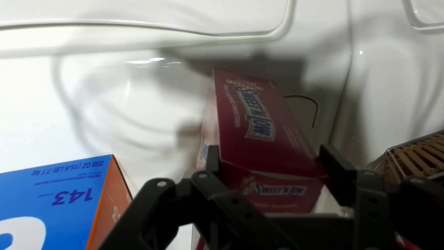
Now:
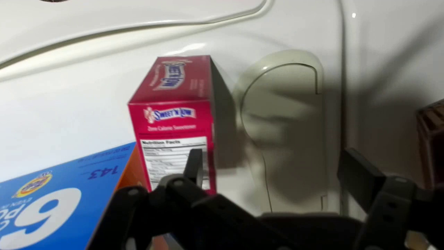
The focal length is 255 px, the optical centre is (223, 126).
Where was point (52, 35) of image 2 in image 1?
[17, 16]
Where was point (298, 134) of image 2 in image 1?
hidden
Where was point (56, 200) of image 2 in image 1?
[8, 235]
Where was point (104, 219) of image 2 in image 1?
on the gripper
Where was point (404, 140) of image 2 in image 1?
hidden
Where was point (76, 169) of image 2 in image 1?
[30, 186]
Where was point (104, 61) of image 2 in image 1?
[86, 60]
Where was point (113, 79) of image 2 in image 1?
[95, 82]
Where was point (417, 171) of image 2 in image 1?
hidden
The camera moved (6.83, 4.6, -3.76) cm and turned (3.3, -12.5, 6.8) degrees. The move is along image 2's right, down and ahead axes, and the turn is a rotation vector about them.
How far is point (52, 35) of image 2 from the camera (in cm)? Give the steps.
Match in image 1: (17, 16)
Lens distortion: small
With the camera's turn undone = (17, 16) rotated by (-3.3, 12.5, -6.8) degrees = (90, 65)
Disparity in x = 90 − 52 = 38 px
Pixels from centre = 90 − 223 = -133 px
Depth = (focal length × move right − pixels from centre × move ahead) / disparity = (255 × 6.83 − (-133) × (-3.76)) / 38 = (1741.65 − 500.08) / 38 = 1241.57 / 38 = 32.7 cm
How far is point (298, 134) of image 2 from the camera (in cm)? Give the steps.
Match in image 1: hidden, so can't triangulate
Depth ≈ 38.9 cm
